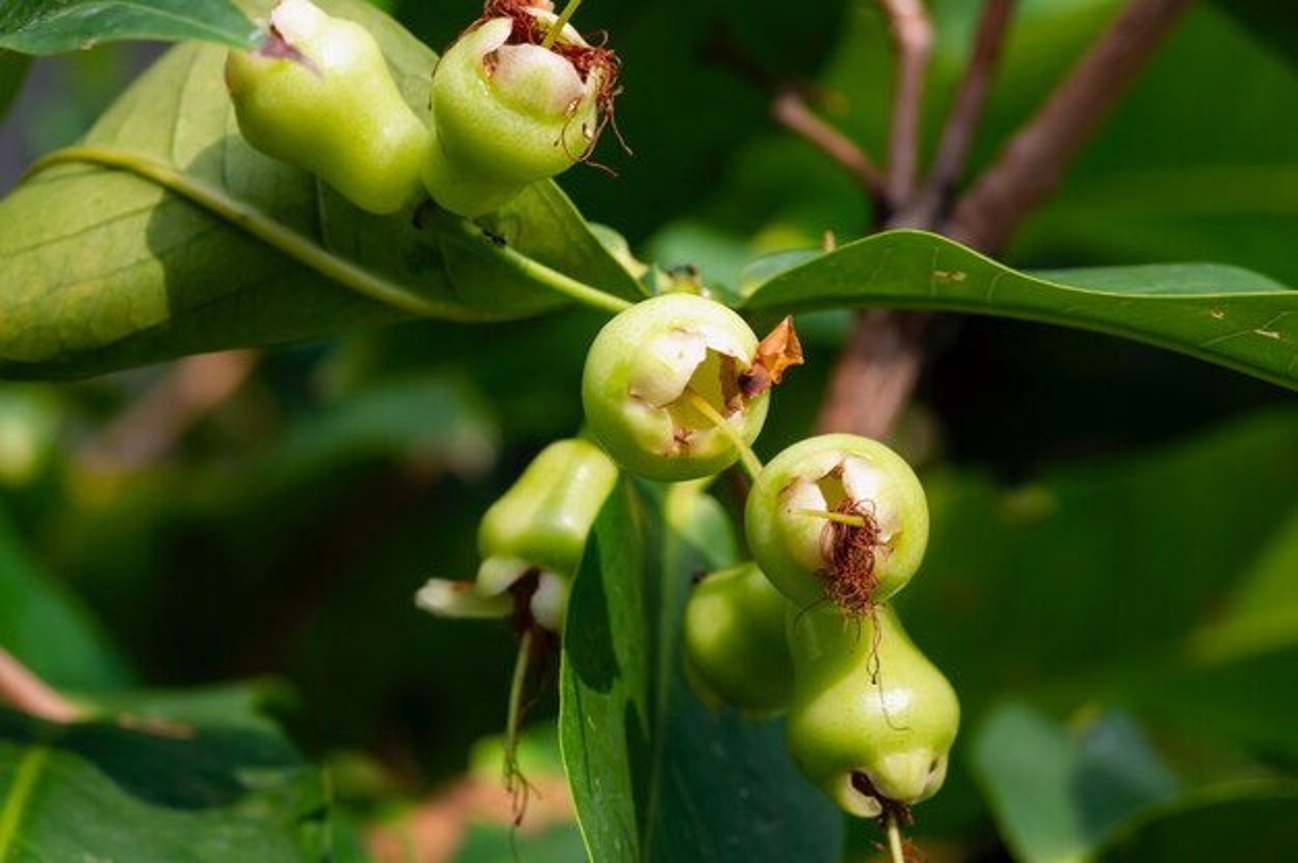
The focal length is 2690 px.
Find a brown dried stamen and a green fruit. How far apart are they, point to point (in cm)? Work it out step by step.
Brown dried stamen: pixel (851, 559), depth ≈ 36.1 cm
Green fruit: pixel (867, 712), depth ≈ 37.8 cm
Gap across the image ≈ 2.3 cm
Depth gap = 37.8 - 36.1 = 1.7 cm
Total distance = √(gap across the image² + depth gap²) = √(2.3² + 1.7²) = 2.9 cm
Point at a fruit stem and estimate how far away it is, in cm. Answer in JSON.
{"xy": [533, 268], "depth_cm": 40.1}
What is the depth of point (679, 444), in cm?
36.6
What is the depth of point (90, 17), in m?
0.370
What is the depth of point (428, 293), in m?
0.413
